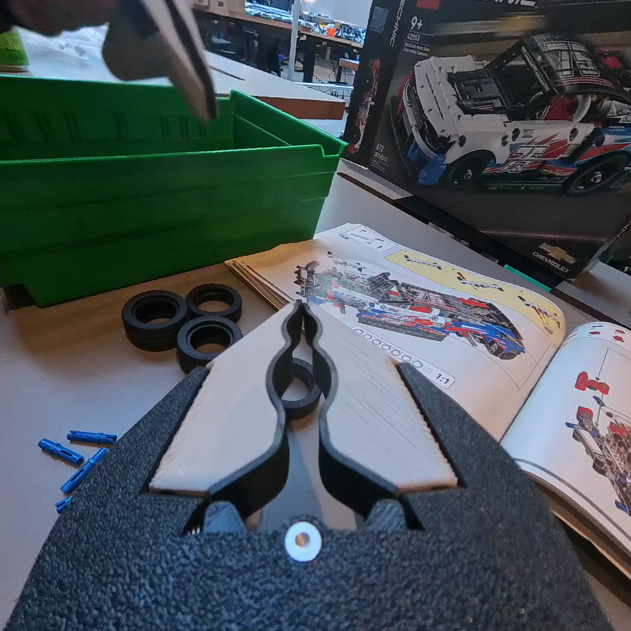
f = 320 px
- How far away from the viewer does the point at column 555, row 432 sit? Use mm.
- 184 millimetres.
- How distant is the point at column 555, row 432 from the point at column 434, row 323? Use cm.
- 10.3 centimetres.
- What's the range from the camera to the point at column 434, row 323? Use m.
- 0.254 metres.
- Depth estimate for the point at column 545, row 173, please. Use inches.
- 16.1 inches.
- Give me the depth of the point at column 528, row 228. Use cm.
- 43.6 centimetres.
